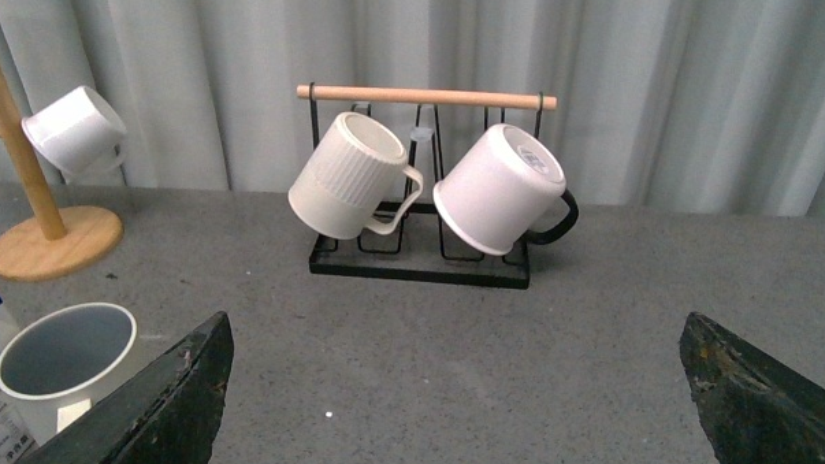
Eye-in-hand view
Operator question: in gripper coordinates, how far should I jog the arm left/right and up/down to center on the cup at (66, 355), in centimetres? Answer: 23.6 cm left; 20.3 cm down
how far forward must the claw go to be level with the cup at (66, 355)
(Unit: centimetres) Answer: ~18.9 cm
